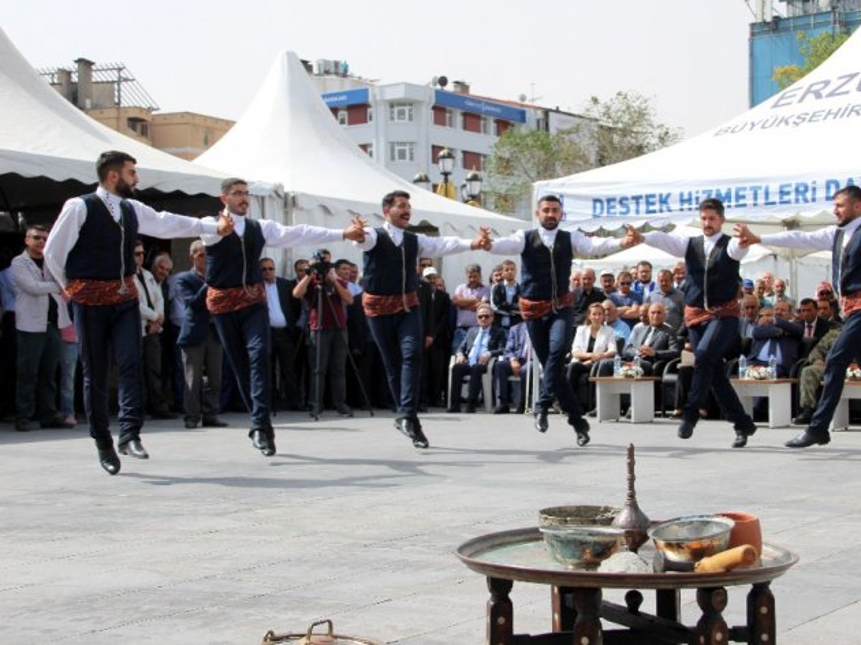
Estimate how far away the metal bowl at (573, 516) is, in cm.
382.8
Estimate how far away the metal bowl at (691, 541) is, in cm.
347.8
